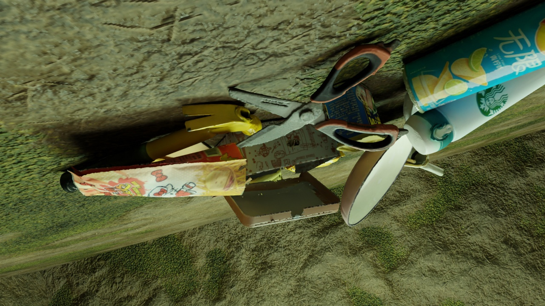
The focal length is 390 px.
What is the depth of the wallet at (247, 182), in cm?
102.7
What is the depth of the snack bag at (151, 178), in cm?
51.1
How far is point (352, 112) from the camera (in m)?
0.524
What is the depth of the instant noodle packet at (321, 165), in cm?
96.2
